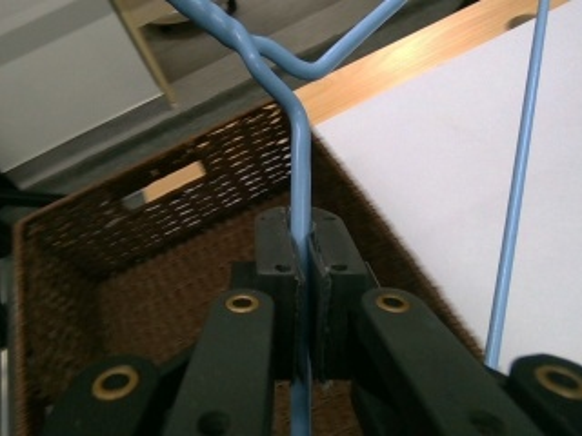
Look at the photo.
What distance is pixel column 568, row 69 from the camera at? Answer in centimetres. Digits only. 46.1
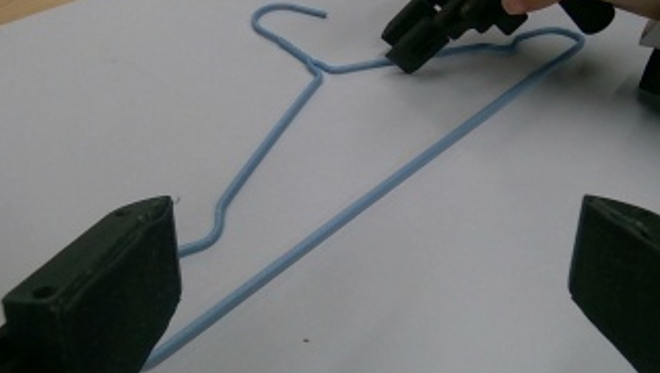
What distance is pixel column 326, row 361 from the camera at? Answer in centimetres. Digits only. 19.3
